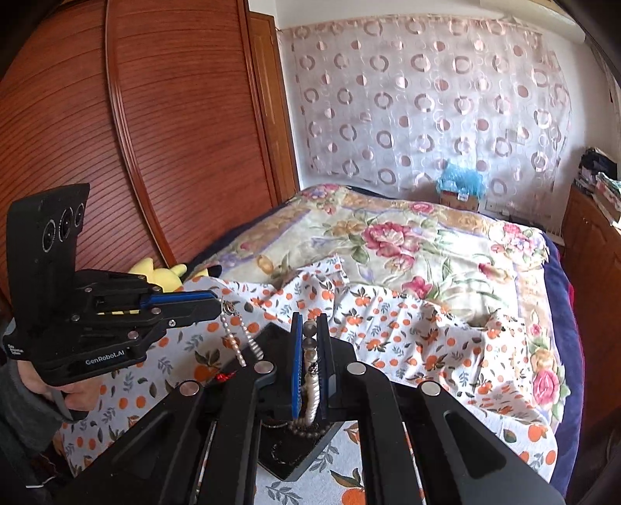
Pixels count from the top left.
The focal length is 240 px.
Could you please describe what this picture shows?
A bedroom with a bed covered in floral and orange-patterned fabrics, a curved wooden wardrobe and a patterned sheer curtain, seen past black gripper hardware with beaded strands near its jaws and another black device held by a hand at the left.
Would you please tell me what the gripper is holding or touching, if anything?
A strand of pearl-like beads
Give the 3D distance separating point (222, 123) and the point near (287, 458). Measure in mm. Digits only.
1166
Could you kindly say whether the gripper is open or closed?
The gripper is nearly closed, with its jaws close together.
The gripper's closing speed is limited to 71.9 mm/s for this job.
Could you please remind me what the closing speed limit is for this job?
71.9 mm/s
